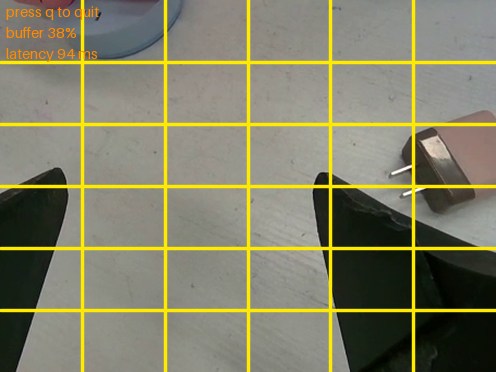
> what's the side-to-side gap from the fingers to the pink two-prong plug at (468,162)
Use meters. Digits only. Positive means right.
0.136
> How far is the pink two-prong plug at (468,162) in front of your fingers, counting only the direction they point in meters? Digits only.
0.042
